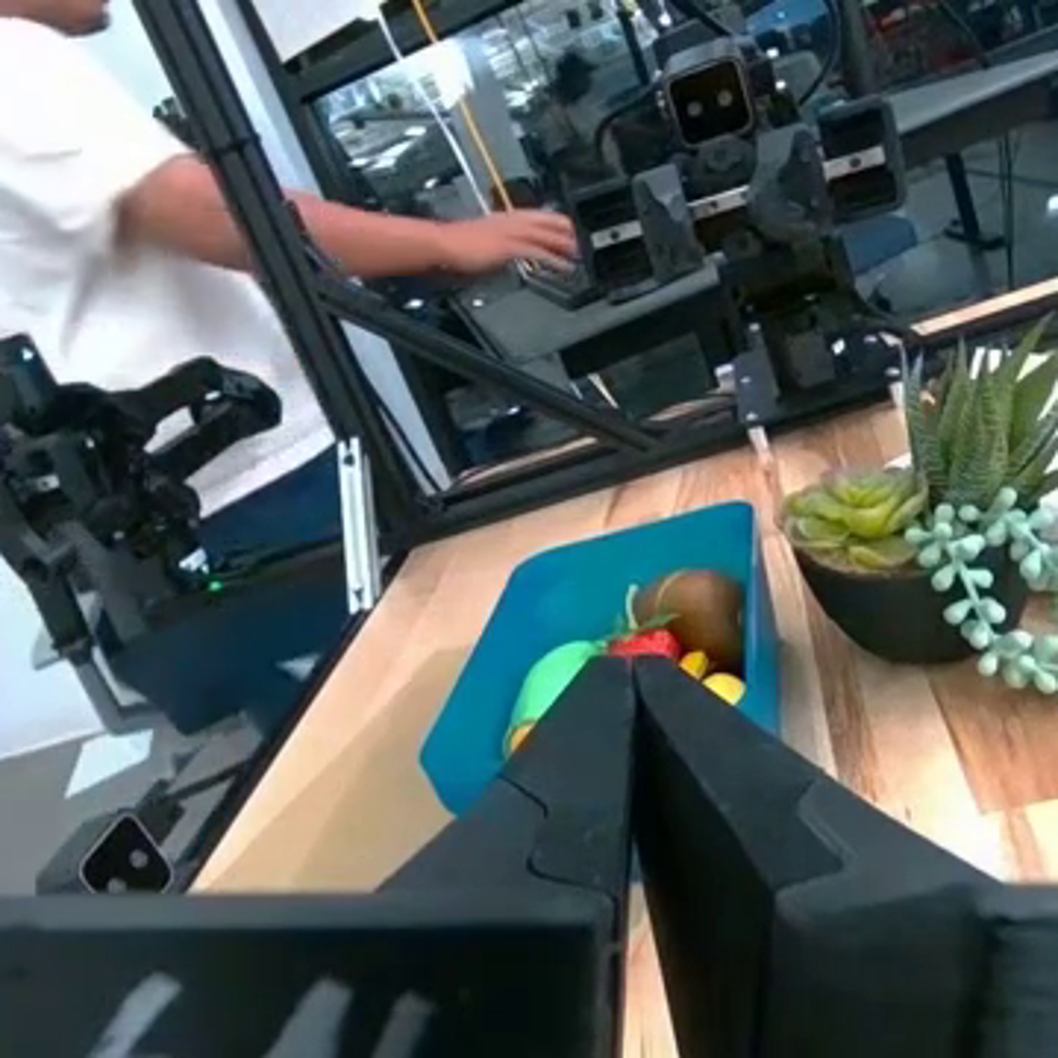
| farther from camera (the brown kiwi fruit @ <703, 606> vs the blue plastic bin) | the blue plastic bin |
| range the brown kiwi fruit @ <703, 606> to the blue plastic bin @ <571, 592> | 8.9cm |
